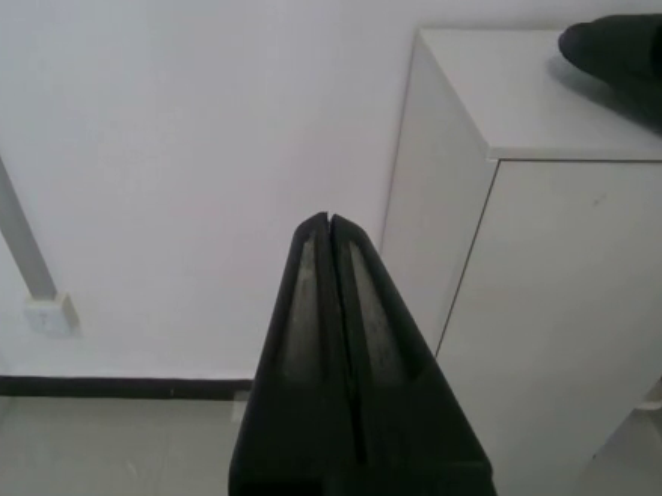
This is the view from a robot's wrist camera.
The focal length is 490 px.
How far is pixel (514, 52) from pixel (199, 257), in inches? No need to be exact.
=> Approximately 20 in.
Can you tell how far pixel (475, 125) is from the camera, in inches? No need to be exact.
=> Pixel (475, 125) sits about 15 in away.
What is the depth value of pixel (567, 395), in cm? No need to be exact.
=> Looks like 56 cm.
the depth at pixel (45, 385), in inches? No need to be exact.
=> 38 in or so.
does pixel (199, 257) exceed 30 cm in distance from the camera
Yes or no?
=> yes
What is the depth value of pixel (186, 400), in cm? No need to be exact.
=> Somewhere near 102 cm.
